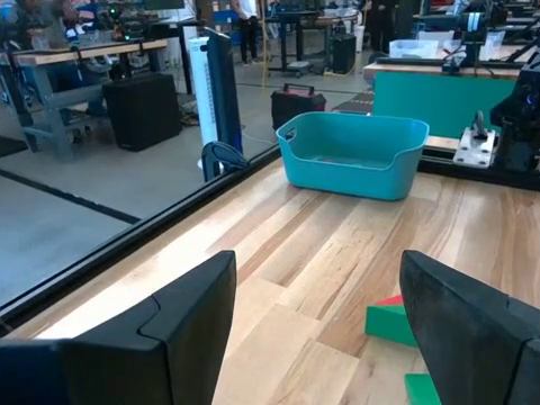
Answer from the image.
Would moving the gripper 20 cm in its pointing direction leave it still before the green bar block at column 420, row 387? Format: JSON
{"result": false}
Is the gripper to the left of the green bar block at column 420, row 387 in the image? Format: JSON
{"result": true}
